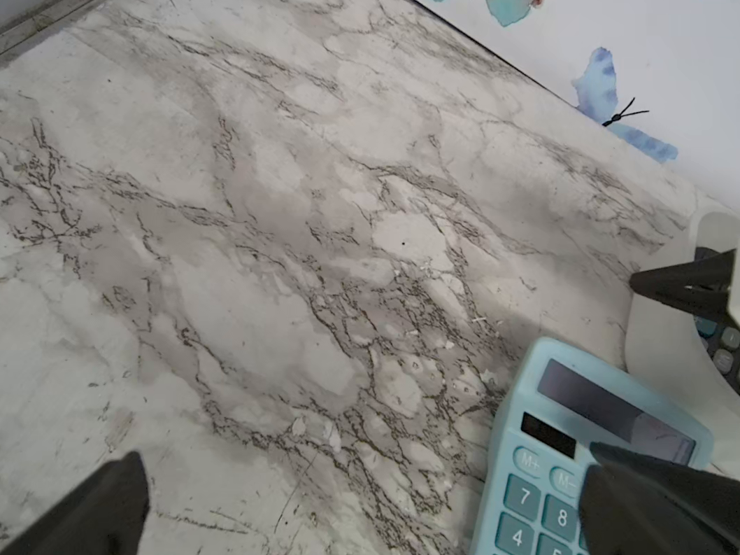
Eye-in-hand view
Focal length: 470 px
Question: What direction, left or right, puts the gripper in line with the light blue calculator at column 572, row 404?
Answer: Right, judging by the image.

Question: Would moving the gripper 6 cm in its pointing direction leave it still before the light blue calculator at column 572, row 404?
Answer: Yes.

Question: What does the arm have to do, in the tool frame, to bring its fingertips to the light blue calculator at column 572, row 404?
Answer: It's 11.4 cm to the right, 11.1 cm down and 12.2 cm forward in the gripper's frame.

